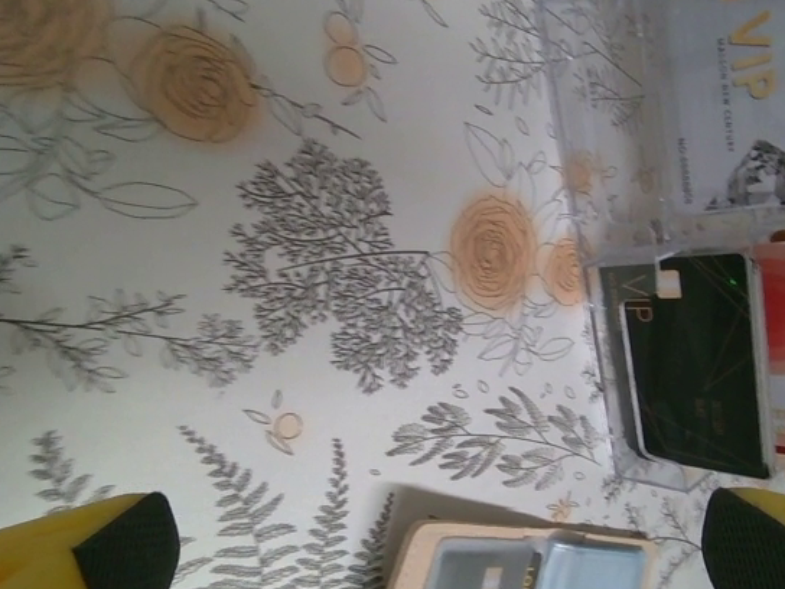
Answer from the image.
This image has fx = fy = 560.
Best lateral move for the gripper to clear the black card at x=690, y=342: left.
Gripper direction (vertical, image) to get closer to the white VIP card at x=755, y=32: up.
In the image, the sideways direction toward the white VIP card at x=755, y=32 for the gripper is right.
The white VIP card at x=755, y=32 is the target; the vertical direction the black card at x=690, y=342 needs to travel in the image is up.
